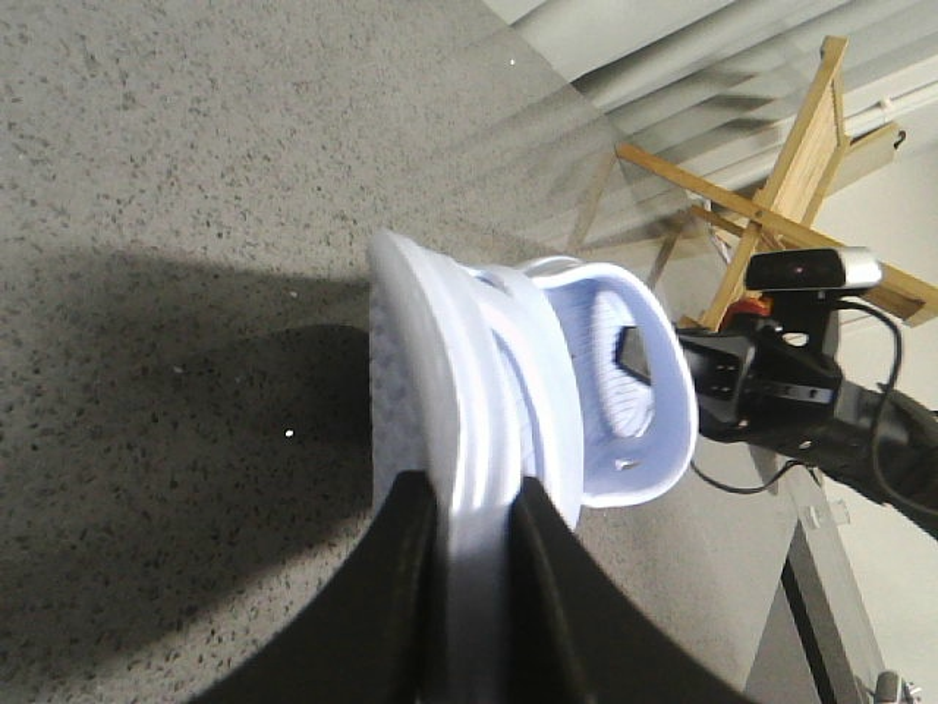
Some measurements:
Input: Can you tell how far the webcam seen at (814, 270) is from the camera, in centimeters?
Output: 41.8 centimeters.
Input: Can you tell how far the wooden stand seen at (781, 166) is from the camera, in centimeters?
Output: 82.3 centimeters.
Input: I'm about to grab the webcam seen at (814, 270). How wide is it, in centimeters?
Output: 2.5 centimeters.
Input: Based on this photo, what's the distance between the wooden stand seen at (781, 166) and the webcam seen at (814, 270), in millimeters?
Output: 458 millimeters.
